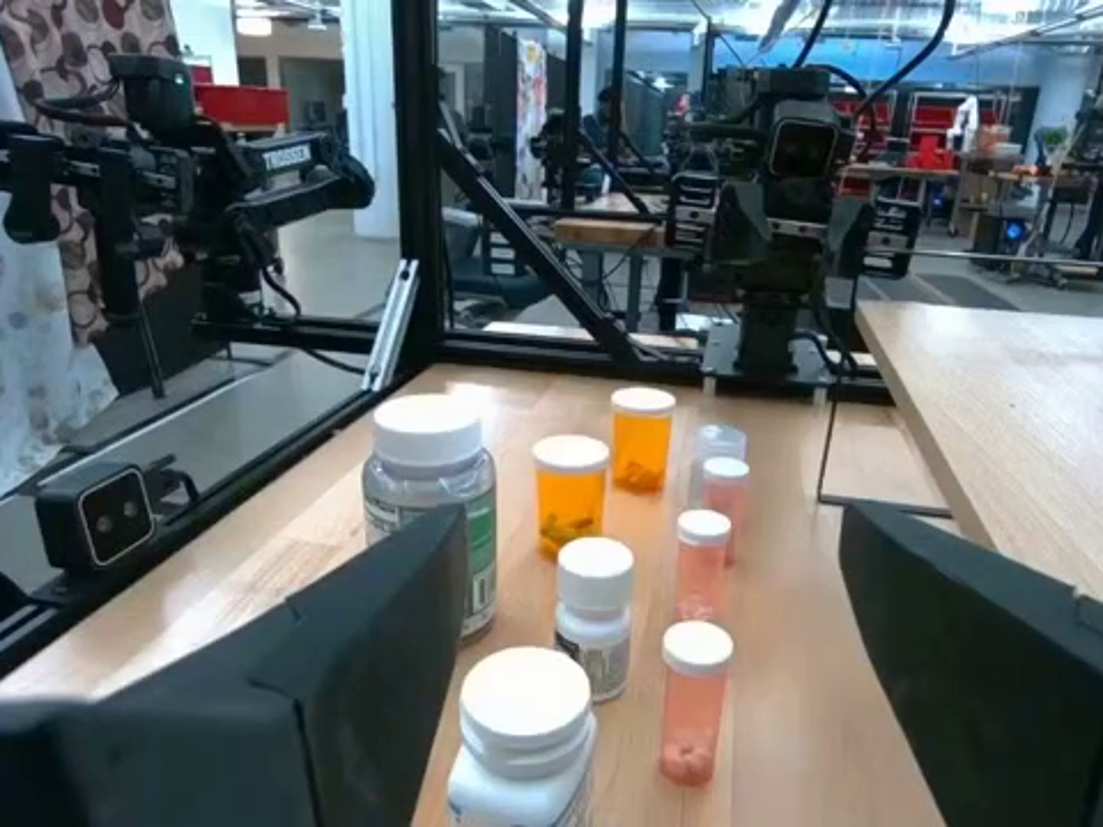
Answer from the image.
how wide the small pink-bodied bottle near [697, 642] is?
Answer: approx. 21 mm
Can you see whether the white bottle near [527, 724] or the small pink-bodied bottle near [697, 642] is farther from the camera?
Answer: the small pink-bodied bottle
